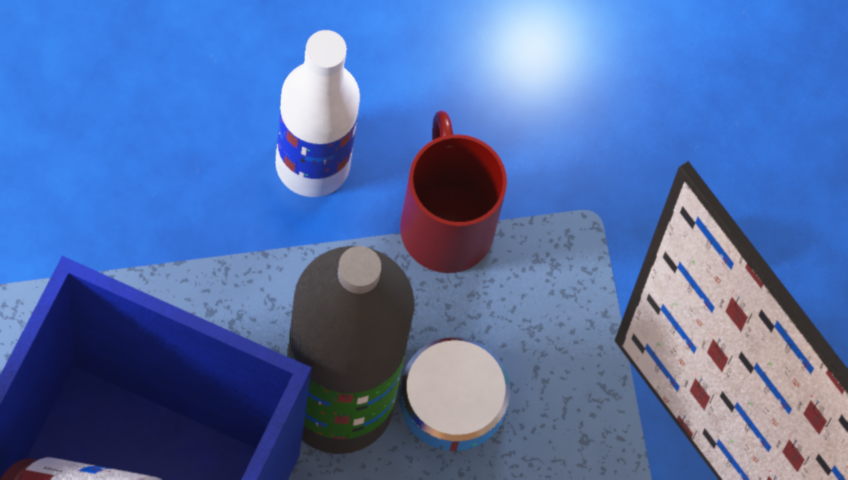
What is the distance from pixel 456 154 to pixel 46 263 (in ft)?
1.10

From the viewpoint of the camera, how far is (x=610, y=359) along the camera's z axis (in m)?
2.92

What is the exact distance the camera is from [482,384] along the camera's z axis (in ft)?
9.40

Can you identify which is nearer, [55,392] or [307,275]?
[307,275]

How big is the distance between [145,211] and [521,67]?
13.00 inches

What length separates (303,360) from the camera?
2.71 meters

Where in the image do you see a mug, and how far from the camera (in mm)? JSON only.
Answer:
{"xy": [452, 200], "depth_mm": 2951}

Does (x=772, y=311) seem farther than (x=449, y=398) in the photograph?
No

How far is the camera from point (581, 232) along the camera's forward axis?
2.95m

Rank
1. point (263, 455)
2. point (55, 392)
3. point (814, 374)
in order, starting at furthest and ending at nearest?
point (55, 392) > point (263, 455) > point (814, 374)

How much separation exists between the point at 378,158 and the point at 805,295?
36.0 centimetres

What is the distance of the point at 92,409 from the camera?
2.87 m

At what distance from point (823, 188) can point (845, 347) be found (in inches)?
5.36

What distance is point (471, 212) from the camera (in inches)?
116.09

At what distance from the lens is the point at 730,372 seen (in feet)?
8.60

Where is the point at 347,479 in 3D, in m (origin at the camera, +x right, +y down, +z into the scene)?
(-0.060, 0.187, 2.868)

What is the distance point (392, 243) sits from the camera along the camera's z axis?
9.642 feet

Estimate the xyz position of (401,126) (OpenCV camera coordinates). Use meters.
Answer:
(-0.018, -0.092, 2.975)
